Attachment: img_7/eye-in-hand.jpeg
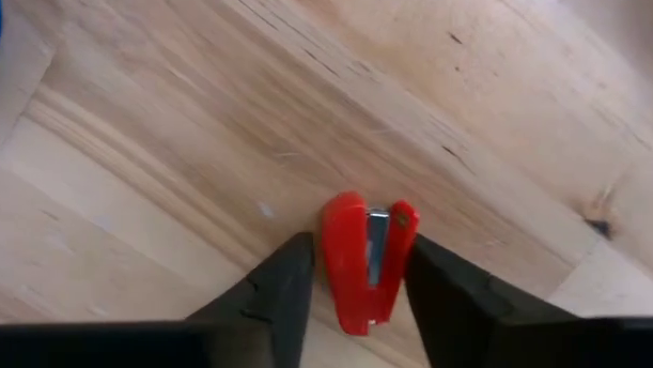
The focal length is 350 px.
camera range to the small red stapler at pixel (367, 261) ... 0.103 m.
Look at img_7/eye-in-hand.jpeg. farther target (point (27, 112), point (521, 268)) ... Point (521, 268).
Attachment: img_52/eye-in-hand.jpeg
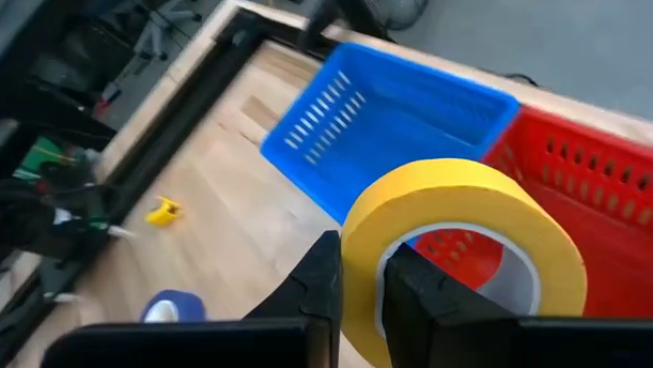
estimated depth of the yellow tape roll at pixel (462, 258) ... 0.214 m.
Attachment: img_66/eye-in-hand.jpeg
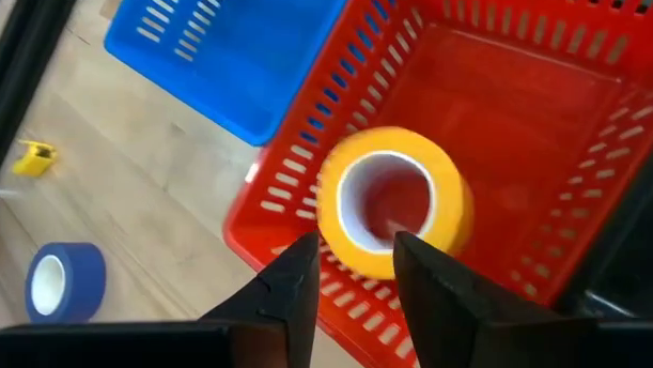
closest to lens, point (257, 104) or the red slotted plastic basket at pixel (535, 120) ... The red slotted plastic basket at pixel (535, 120).
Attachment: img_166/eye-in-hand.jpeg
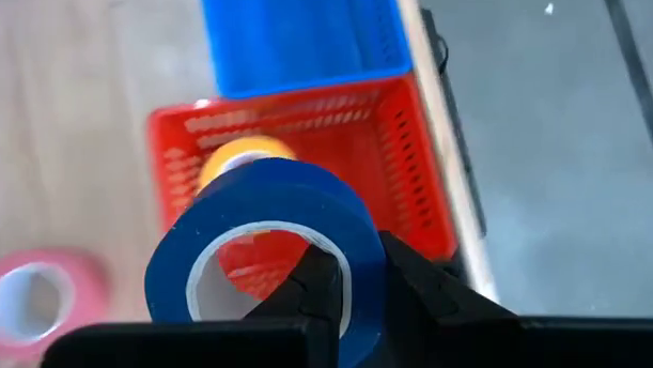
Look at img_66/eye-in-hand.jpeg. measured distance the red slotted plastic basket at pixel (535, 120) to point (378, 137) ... 0.069 m.
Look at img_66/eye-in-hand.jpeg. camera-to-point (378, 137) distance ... 0.154 m.
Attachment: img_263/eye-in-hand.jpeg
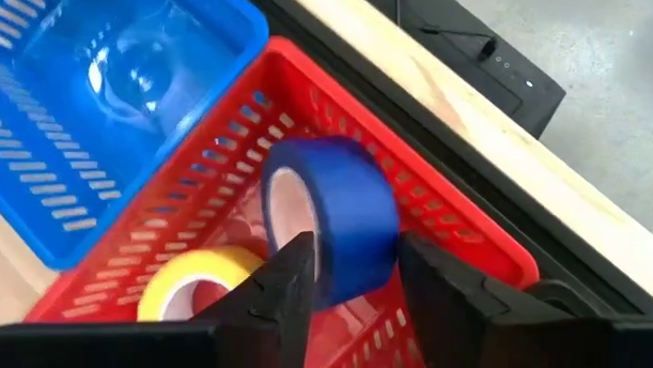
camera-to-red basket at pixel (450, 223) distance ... 0.117 m.
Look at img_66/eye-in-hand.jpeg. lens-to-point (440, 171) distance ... 0.141 m.
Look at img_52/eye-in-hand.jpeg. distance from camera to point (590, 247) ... 0.187 m.
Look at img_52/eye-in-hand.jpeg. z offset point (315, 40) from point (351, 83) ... 0.061 m.
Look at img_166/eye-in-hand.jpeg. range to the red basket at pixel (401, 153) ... 0.223 m.
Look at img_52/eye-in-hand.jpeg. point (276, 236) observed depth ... 0.309 m.
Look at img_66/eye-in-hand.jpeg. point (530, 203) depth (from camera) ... 0.146 m.
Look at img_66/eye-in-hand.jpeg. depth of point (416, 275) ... 0.083 m.
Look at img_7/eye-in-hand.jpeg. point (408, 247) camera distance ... 0.096 m.
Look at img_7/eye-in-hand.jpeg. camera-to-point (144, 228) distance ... 0.109 m.
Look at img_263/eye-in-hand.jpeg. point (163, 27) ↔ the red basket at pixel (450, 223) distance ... 0.171 m.
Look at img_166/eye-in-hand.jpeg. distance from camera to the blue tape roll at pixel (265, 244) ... 0.231 m.
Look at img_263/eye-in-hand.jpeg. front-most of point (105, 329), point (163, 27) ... Point (105, 329).
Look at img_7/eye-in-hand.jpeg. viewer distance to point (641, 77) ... 0.114 m.
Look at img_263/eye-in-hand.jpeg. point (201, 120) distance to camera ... 0.114 m.
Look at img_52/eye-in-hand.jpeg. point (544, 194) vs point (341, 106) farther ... Point (341, 106).
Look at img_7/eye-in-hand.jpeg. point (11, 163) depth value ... 0.102 m.
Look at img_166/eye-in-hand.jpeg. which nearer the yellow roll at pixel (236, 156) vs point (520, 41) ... The yellow roll at pixel (236, 156).
